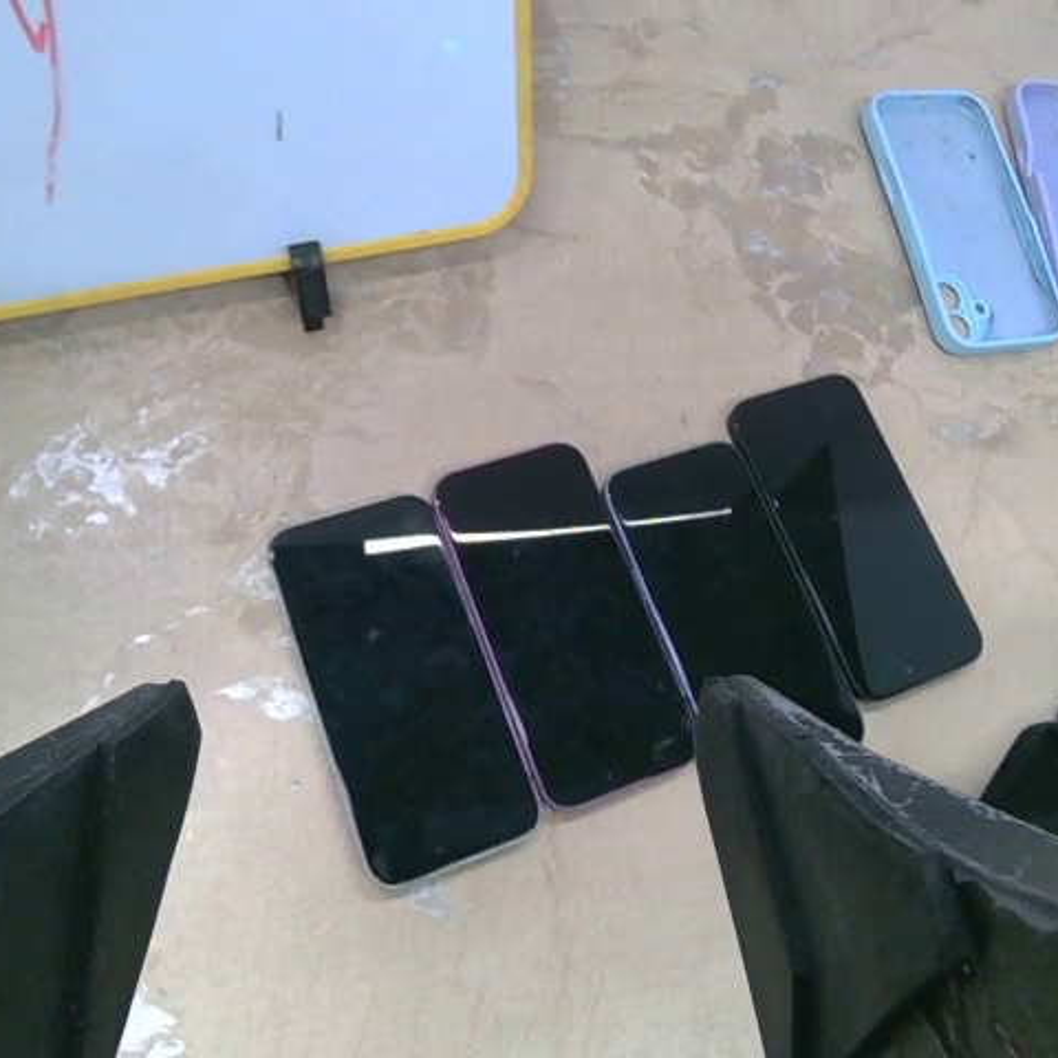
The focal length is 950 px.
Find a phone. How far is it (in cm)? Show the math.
Position in the image: (558, 611)
Edge pixels: (504, 459), (626, 786)
Size in the image = √((626 − 504)² + (786 − 459)²) = 349 px
Real size ≈ 14.3 cm
Distance from the camera = focal length × real size ÷ size in the image = 950 × 14.3 ÷ 349 = 38.9 cm
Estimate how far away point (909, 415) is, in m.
0.458
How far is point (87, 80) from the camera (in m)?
0.329
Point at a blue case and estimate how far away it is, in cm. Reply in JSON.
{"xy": [942, 164], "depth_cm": 50.3}
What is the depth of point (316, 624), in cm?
37.2
